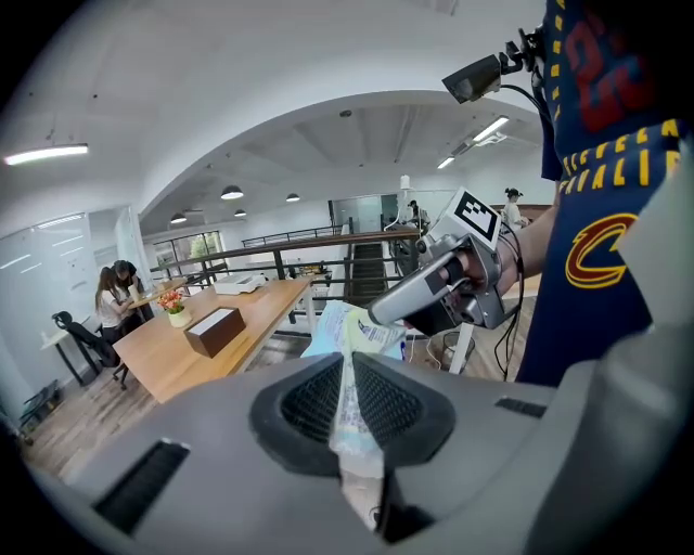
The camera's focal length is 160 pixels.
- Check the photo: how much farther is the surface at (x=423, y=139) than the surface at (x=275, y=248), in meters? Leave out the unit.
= 2.08
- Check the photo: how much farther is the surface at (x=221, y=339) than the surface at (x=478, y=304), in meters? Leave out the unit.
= 0.33
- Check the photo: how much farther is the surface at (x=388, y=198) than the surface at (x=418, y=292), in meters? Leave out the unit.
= 6.17
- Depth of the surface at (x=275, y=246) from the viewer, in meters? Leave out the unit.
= 1.44
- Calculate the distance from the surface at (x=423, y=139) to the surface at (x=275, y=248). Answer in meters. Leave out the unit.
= 4.95
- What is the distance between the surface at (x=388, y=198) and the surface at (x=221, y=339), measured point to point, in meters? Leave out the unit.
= 7.09
